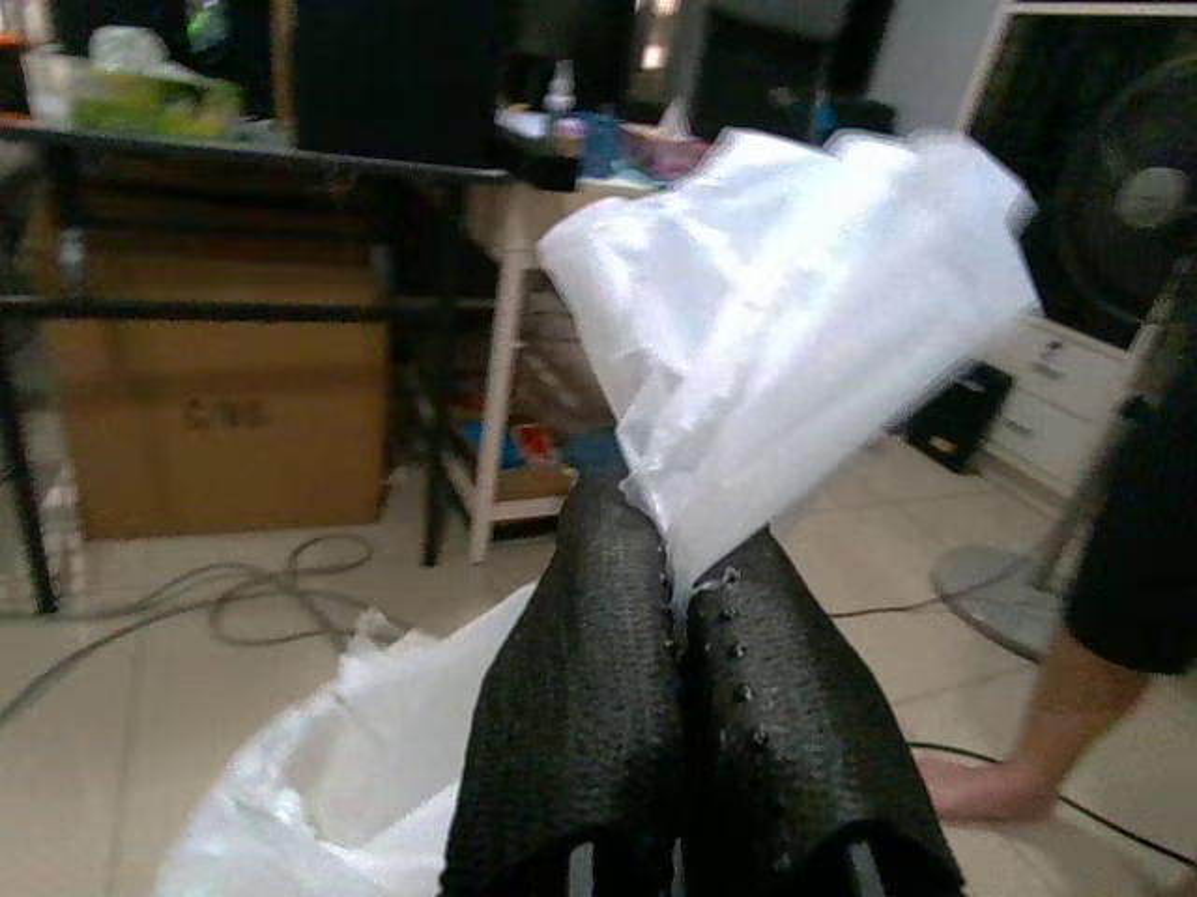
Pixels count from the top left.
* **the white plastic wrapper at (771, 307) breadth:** 0.051 metres.
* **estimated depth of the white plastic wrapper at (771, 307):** 0.085 metres.
